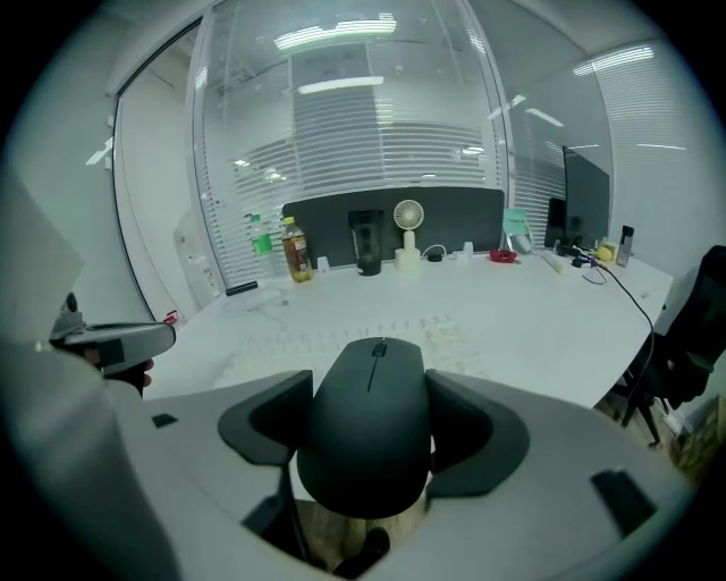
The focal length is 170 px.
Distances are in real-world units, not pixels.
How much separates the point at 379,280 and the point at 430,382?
0.392m

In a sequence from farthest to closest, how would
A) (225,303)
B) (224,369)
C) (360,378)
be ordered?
(225,303) > (224,369) > (360,378)

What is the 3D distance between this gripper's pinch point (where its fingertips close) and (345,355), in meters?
0.014

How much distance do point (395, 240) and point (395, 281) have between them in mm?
175

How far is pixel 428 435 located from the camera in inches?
2.96

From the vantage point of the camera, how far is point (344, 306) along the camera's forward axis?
370 millimetres

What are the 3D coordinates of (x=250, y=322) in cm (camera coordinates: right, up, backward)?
(-26.9, -8.0, -34.6)

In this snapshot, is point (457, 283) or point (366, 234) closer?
point (457, 283)

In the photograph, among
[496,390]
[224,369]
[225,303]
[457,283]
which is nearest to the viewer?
[496,390]

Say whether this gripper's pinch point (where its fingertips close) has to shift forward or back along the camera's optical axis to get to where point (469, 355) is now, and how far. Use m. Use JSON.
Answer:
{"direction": "forward", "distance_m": 0.104}

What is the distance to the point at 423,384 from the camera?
3.88 inches

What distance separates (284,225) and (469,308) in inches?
24.86

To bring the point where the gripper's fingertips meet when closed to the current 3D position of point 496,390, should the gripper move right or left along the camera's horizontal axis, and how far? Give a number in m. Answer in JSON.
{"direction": "right", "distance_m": 0.066}

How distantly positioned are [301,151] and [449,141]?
540 millimetres

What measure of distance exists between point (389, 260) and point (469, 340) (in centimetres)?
40.3

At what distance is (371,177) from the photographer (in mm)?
535

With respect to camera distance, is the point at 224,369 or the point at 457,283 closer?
the point at 224,369

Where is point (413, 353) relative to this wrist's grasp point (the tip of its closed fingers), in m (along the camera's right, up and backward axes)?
(0.041, 0.005, -0.012)

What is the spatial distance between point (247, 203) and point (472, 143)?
890mm

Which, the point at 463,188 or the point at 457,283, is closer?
the point at 457,283

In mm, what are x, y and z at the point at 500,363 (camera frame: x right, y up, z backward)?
(180, -102, -186)

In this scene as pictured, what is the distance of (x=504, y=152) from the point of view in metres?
0.456

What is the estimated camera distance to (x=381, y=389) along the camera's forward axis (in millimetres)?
89

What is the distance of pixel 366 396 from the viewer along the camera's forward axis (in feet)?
0.279

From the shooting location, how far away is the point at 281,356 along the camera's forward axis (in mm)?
247

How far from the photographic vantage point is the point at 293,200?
1.804 feet

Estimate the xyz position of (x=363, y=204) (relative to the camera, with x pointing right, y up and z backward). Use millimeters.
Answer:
(-11, 261, -504)
